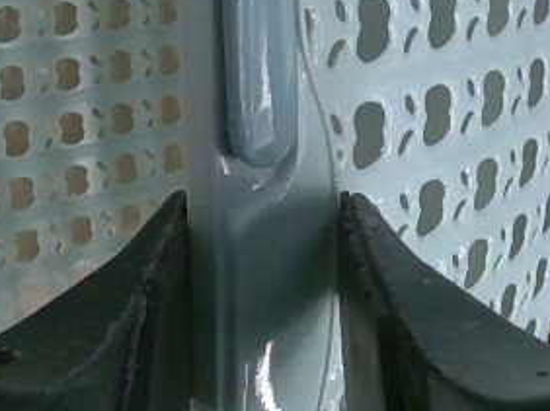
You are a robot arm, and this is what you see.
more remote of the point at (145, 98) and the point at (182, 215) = The point at (145, 98).
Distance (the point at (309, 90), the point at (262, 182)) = 2 cm.
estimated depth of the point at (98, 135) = 32 cm.
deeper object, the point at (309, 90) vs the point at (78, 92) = The point at (78, 92).
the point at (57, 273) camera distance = 33 cm.
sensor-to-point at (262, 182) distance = 13 cm.
